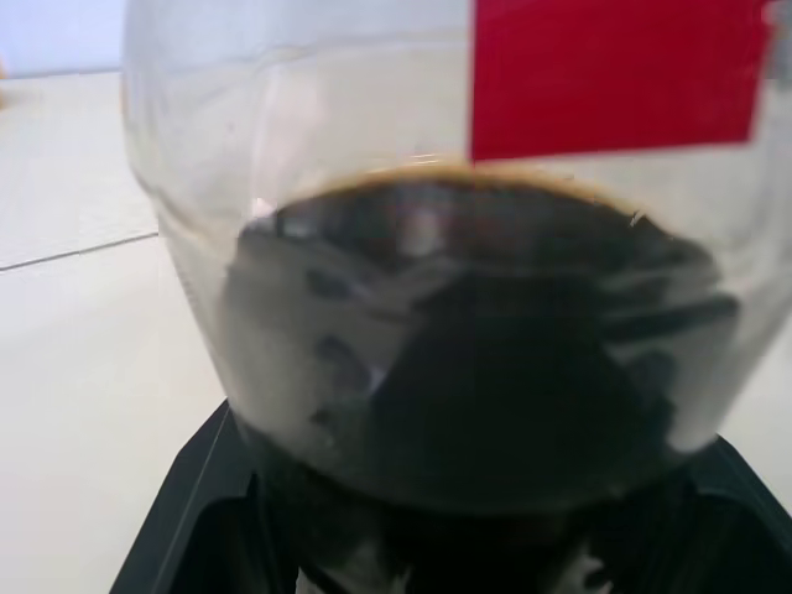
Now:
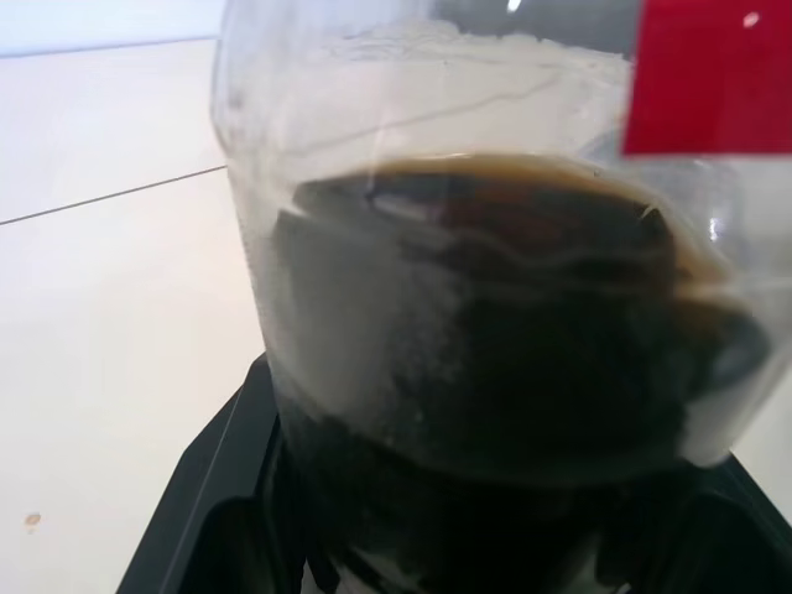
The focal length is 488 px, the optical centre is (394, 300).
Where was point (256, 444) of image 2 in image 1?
on the gripper
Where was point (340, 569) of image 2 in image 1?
on the gripper
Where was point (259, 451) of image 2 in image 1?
on the gripper
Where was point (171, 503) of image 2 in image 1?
on the gripper
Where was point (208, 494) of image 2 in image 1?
on the gripper
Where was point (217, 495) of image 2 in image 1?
on the gripper
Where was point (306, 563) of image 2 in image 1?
on the gripper
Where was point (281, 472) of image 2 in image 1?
on the gripper
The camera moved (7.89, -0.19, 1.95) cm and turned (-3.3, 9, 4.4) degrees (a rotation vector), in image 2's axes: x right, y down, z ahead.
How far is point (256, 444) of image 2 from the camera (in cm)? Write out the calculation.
Match in image 1: it moves with the camera, so can't triangulate
Depth by eye ≈ 6.7 cm
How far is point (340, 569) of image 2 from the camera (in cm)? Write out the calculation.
Match in image 1: it moves with the camera, so can't triangulate
Depth by eye ≈ 6.9 cm
